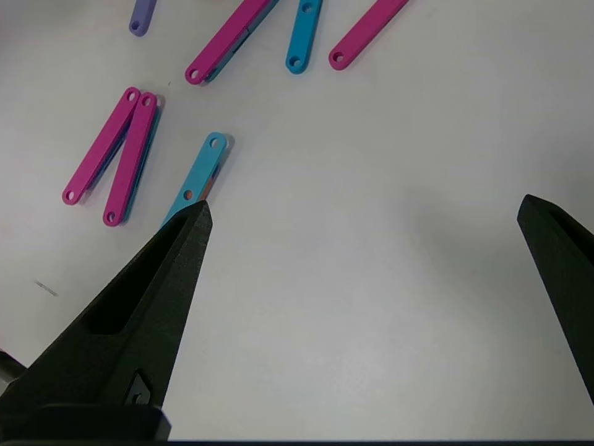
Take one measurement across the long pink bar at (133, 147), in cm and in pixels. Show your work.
Actual size ≈ 12.8 cm
Opposite edges: (111, 225), (150, 93)
Apparent size = √((150 - 111)² + (225 - 93)²) = 138 px
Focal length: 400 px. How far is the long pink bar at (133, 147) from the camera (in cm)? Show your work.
Depth = focal length × actual size / apparent size = 400 × 12.8 / 138 = 37.1 cm
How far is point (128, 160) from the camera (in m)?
0.368
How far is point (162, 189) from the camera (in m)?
0.367
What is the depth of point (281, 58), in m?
0.354
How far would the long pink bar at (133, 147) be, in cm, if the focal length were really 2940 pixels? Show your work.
Depth = focal length × actual size / apparent size = 2940 × 12.8 / 138 = 272.7 cm
